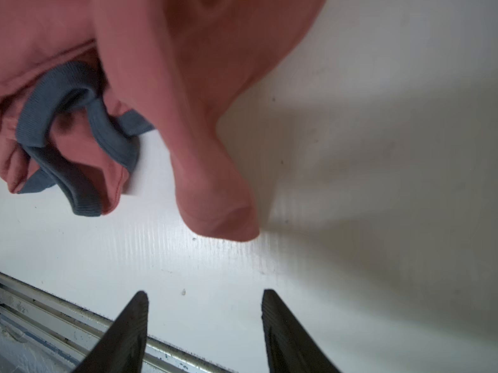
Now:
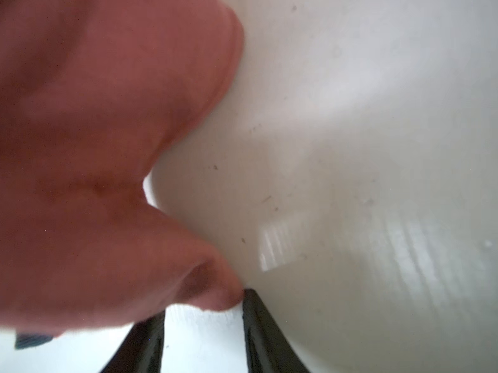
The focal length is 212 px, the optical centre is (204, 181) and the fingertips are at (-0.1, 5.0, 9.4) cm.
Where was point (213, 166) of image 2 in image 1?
[272, 98]
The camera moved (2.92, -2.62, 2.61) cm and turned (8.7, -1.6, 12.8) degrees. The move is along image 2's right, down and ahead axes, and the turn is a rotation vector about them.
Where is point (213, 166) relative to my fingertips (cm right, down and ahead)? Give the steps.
Match in image 1: (272, 98)
Lens distortion: small
With the camera's turn undone = (272, 98) rotated by (-8.7, 1.6, -12.8) degrees = (259, 120)
Disparity in x = 259 − 213 = 46 px
Pixels from centre = 259 − 204 = 55 px
Depth = (focal length × move right − pixels from centre × move ahead) / disparity = (212 × 2.92 − 55 × 2.61) / 46 = (619.04 − 143.55) / 46 = 475.49 / 46 = 10.3 cm
Right of the camera = (x − centre x) × depth / focal length = (213 − 204) × 10.3 / 212 = 0.4 cm
Down from the camera = (y − centre y) × depth / focal length = (166 − 181) × 10.3 / 212 = -0.7 cm
From the fingertips = (right, down, depth) − fingertips = (0.4, -0.7, 10.3) − (-0.1, 5.0, 9.4) = (0.5, -5.7, 0.9) cm
Would the fingertips close on that exact spot? no
